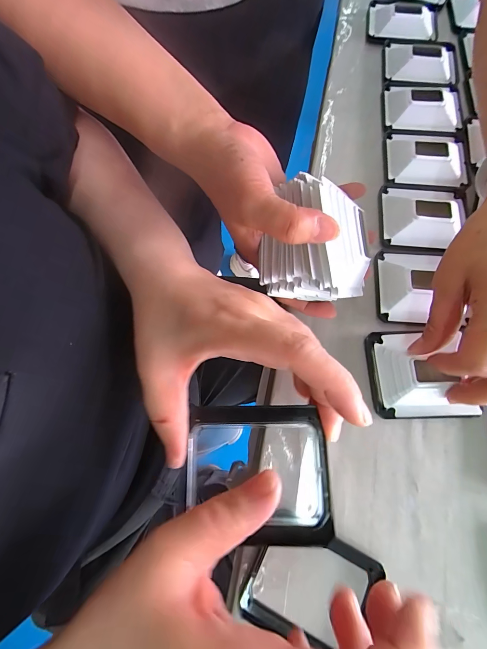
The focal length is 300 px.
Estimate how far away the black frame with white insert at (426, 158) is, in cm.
30.1
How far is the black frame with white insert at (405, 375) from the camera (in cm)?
23.4
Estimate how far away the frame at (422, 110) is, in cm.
31.9
